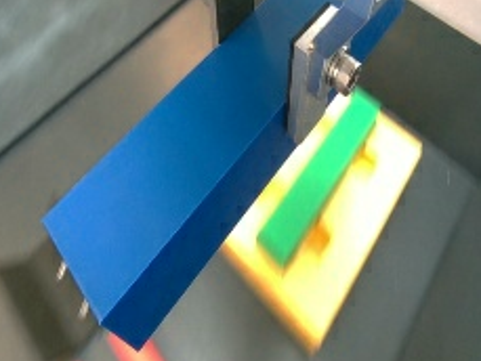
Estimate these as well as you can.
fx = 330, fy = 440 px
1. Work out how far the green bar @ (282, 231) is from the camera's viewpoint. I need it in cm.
34.5 cm, roughly.
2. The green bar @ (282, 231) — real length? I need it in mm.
203 mm end to end.
